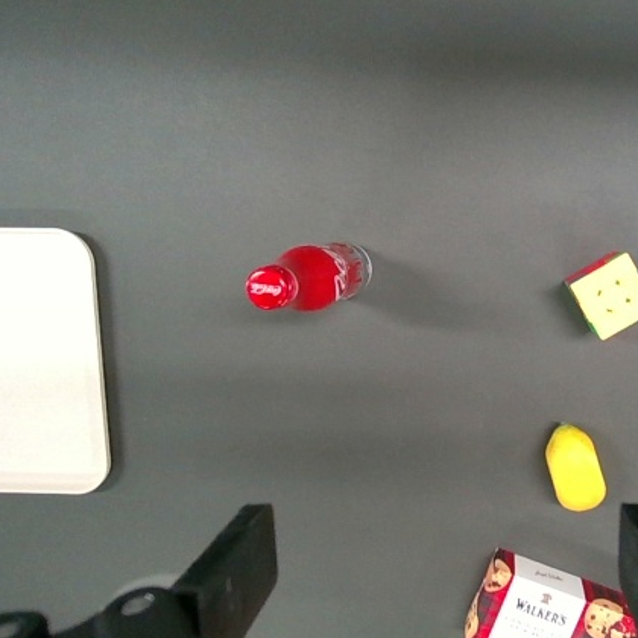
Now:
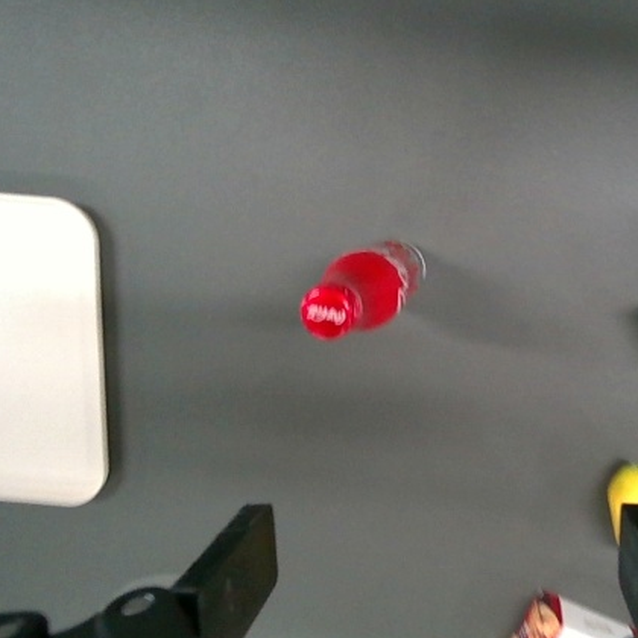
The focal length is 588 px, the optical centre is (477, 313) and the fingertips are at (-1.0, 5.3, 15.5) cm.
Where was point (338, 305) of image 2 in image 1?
[275, 283]
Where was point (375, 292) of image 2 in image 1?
[313, 277]
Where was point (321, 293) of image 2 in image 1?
[262, 275]
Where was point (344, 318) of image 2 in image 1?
[279, 291]
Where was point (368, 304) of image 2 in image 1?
[304, 285]
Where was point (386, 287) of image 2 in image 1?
[322, 273]
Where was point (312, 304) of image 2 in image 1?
[254, 283]
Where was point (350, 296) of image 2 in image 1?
[286, 277]
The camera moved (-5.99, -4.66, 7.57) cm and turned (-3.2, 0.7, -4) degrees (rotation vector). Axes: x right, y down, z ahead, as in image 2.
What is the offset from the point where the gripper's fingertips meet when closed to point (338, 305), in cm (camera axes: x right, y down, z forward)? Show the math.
Match in image 1: (275, 283)
Lens distortion: small
Corrected for the turn = (275, 283) rotated by (3.2, -0.7, 4) degrees = (270, 235)
Parallax in y = 235 − 305 = -70 px
Pixels from centre = 235 − 313 = -78 px
Depth = (focal length × move down − pixels from centre × move ahead) ÷ parallax = (588 × (-4.66) − (-78) × 7.57) ÷ (-70) = (-2740.08 − (-590.46)) ÷ (-70) = -2149.62 ÷ (-70) = 30.7 cm
Right of the camera = (x − centre x) × depth ÷ focal length = (338 − 477) × 30.7 ÷ 588 = -7.3 cm
Down from the camera = (y − centre y) × depth ÷ focal length = (305 − 313) × 30.7 ÷ 588 = -0.4 cm
From the fingertips = (right, down, depth) − fingertips = (-7.3, -0.4, 30.7) − (-1.0, 5.3, 15.5) = (-6.3, -5.7, 15.2) cm
Is that point where the fingertips would close? no
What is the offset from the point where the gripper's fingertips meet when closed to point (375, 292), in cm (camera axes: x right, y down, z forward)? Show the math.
Match in image 1: (313, 277)
Lens distortion: small
Corrected for the turn = (313, 277) rotated by (3.2, -0.7, 4) degrees = (308, 232)
Parallax in x = 308 − 375 = -67 px
Pixels from centre = 308 − 477 = -169 px
Depth = (focal length × move right − pixels from centre × move ahead) ÷ parallax = (588 × (-5.99) − (-169) × 7.57) ÷ (-67) = (-3522.12 − (-1279.33)) ÷ (-67) = -2242.79 ÷ (-67) = 33.5 cm
Right of the camera = (x − centre x) × depth ÷ focal length = (375 − 477) × 33.5 ÷ 588 = -5.8 cm
Down from the camera = (y − centre y) × depth ÷ focal length = (292 − 313) × 33.5 ÷ 588 = -1.2 cm
From the fingertips = (right, down, depth) − fingertips = (-5.8, -1.2, 33.5) − (-1.0, 5.3, 15.5) = (-4.8, -6.5, 18.0) cm
Is that point where the fingertips would close? no
